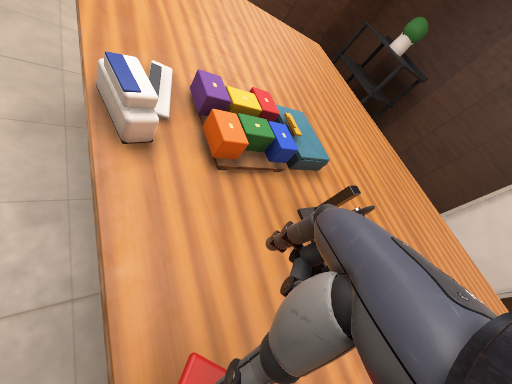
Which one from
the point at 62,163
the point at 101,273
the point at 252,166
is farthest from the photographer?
the point at 62,163

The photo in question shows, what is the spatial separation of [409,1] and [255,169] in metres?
3.297

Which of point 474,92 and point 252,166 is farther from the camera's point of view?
point 474,92

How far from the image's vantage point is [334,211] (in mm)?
126

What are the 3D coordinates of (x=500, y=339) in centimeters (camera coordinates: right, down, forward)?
(5.1, 3.1, 4.9)

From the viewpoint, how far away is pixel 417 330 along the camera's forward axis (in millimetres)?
62

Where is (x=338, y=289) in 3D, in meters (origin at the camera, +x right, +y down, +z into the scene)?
(0.031, 0.037, 0.089)

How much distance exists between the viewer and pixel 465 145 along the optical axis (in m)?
2.205

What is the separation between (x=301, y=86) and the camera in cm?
93.1

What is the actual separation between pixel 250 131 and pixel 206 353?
1.187ft

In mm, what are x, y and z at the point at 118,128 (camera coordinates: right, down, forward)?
(-210, -97, 358)

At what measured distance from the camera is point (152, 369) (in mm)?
247

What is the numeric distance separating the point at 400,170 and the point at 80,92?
1.664m

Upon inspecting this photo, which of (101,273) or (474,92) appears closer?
(101,273)

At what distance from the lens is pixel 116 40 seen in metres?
0.482

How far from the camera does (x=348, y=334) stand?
0.086m

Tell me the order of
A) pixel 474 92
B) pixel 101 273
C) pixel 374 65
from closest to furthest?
1. pixel 101 273
2. pixel 474 92
3. pixel 374 65

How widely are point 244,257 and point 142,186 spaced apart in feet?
0.626

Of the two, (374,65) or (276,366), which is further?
(374,65)

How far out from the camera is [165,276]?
30.1cm

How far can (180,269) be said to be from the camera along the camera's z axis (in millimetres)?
315

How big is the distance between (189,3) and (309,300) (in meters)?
0.971

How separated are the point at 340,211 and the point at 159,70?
1.629ft
